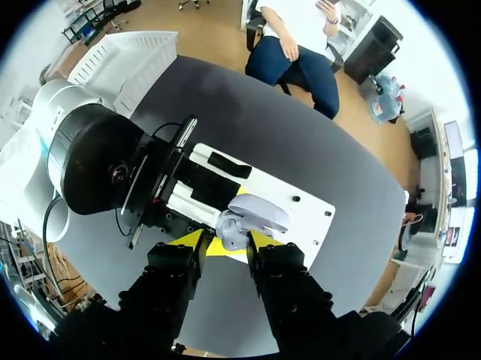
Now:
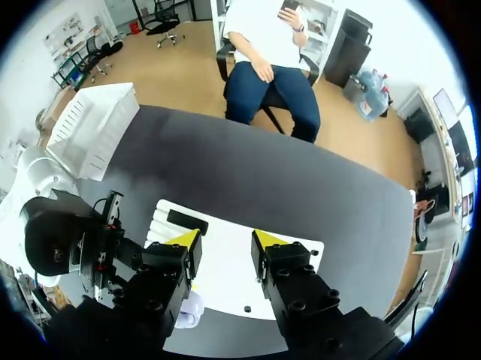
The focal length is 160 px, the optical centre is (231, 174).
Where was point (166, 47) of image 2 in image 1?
[188, 10]
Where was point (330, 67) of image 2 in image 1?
[351, 62]
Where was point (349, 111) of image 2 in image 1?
[361, 107]
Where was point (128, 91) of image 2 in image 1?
[172, 39]
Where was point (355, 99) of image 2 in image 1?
[368, 98]
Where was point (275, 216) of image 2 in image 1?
[300, 175]
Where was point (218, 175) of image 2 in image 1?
[255, 129]
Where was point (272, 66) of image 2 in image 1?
[299, 47]
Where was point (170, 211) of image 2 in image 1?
[213, 153]
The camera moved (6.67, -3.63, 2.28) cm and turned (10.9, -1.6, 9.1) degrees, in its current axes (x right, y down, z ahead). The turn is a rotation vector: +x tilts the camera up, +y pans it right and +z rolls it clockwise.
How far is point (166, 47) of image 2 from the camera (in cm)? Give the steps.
Match in image 1: (188, 10)
Lens distortion: too large to triangulate
Estimated depth ≈ 175.3 cm
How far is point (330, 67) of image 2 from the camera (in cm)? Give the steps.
Match in image 1: (351, 62)
Lens distortion: too large to triangulate
Estimated depth ≈ 124.9 cm
